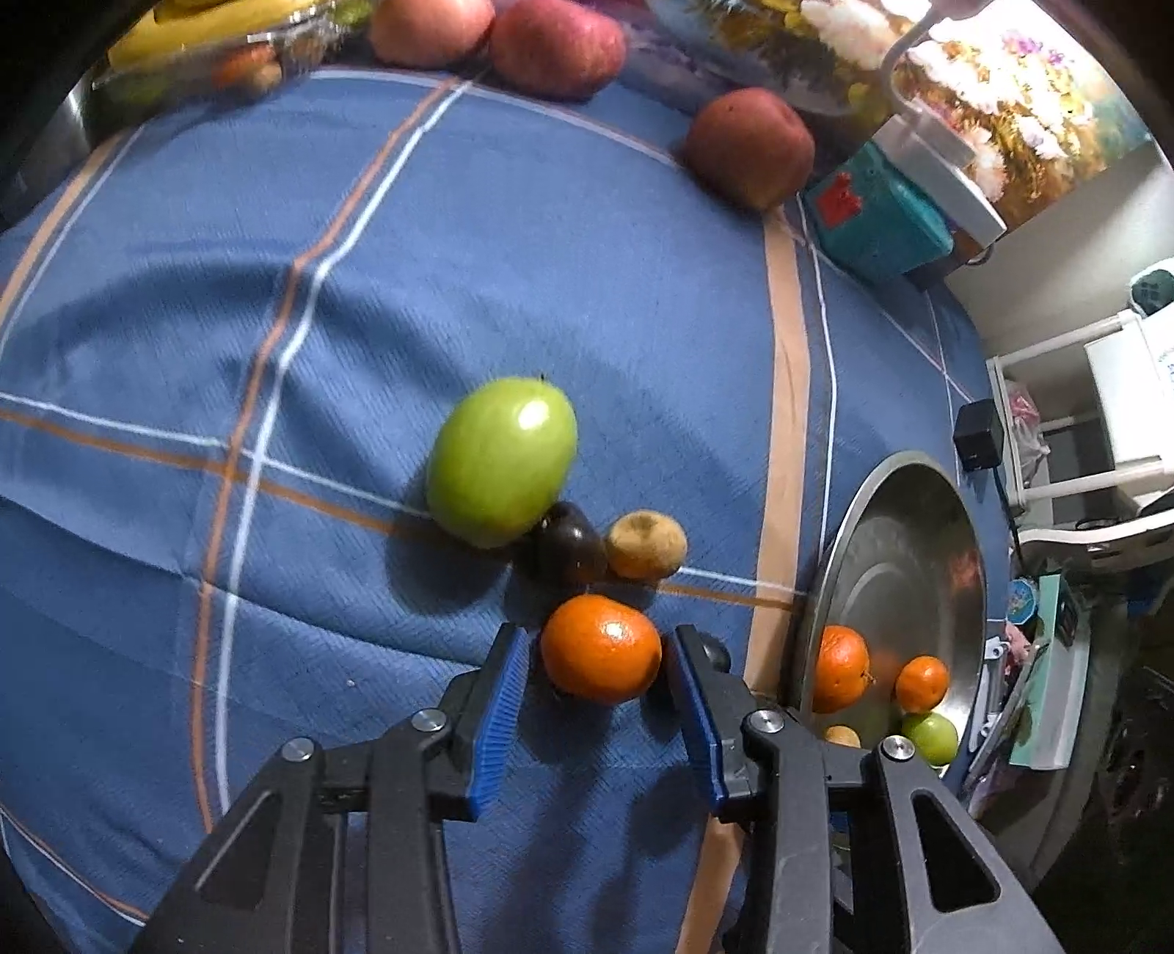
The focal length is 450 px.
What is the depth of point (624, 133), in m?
0.190
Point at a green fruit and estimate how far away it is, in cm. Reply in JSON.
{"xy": [501, 461], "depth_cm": 11.4}
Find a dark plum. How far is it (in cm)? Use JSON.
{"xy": [569, 551], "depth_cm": 13.1}
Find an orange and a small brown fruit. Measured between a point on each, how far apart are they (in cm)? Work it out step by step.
Orange: pixel (600, 648), depth ≈ 12.4 cm
Small brown fruit: pixel (646, 545), depth ≈ 14.2 cm
Difference across the image ≈ 3.2 cm
Depth difference = 14.2 − 12.4 = 1.8 cm
Distance = √(difference across the image² + depth difference²) = √(3.2² + 1.8²) = 3.7 cm
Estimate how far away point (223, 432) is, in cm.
10.8
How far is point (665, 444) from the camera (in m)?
0.169
